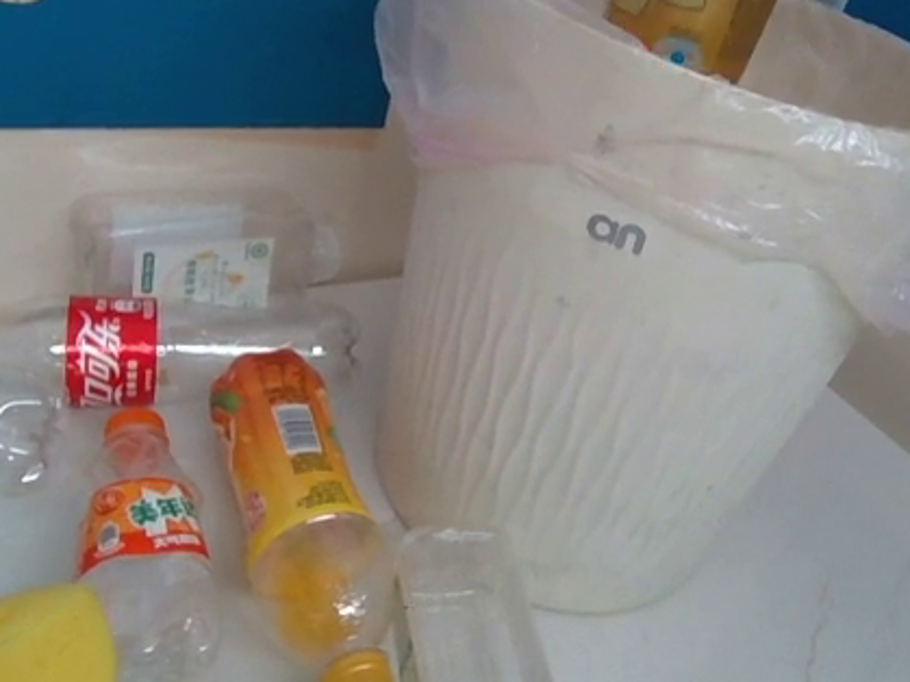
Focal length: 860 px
If air were blown at the bin @ (648, 257) from the photo's middle outward, which way would the bin @ (648, 257) be pushed, right or left?
right
Tapping the bin @ (648, 257) on its left edge sends it which way, away from the centre or toward the centre of the image?
away from the centre
Should the operator aim the camera further right or left to push the orange-labelled bottle @ (316, 548) out of the frame sooner?
right
